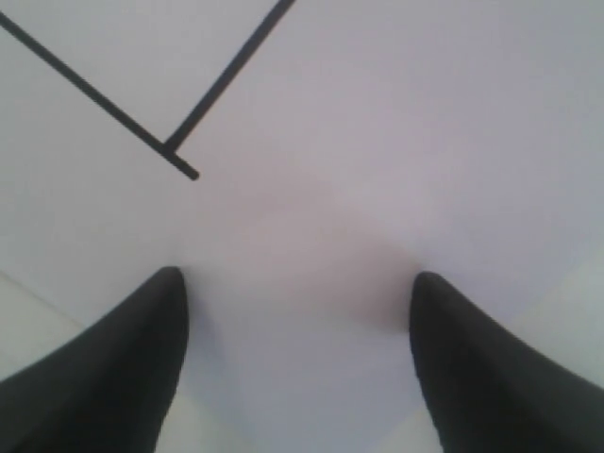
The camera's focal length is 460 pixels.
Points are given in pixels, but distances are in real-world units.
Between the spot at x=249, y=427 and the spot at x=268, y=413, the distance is 0.7 centimetres.
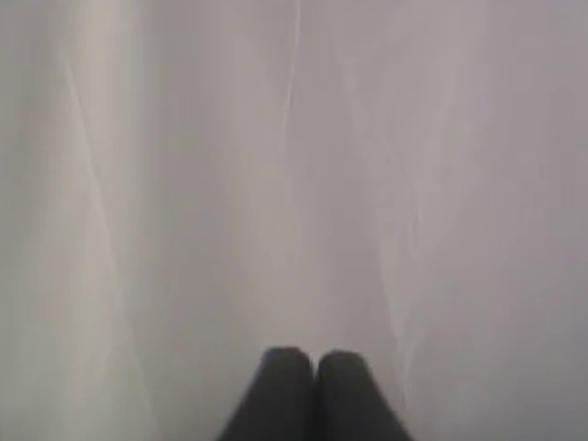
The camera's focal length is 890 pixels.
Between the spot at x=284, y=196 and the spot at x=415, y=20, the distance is 15.9 centimetres.
